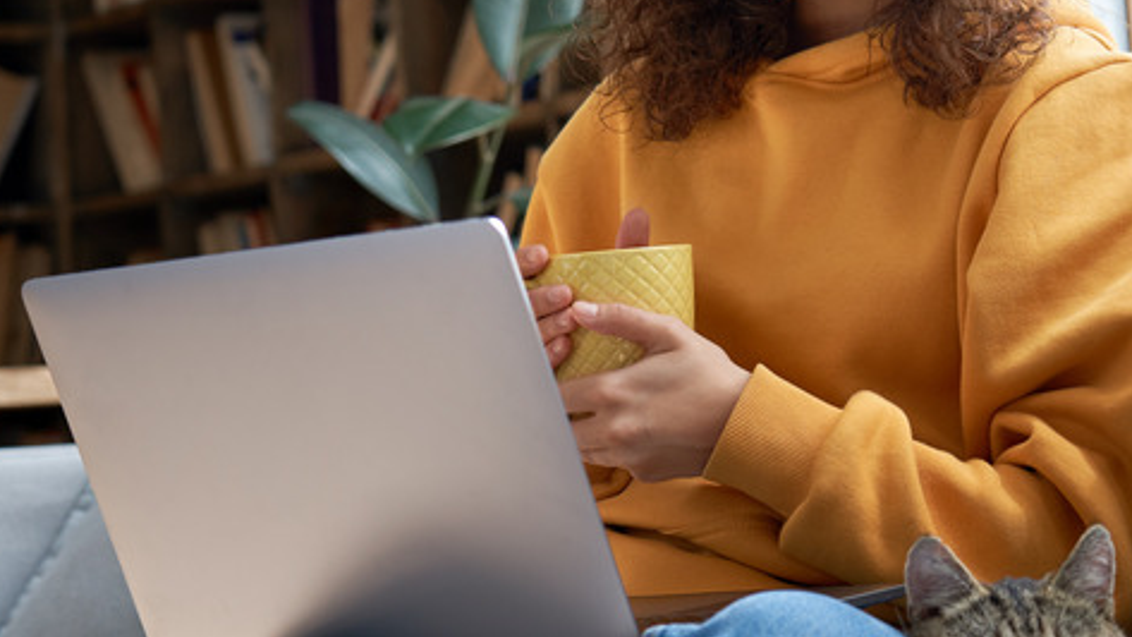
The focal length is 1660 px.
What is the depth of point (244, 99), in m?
3.793
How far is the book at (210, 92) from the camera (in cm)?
390.0
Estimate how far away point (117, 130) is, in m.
4.121
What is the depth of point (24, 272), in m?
4.238
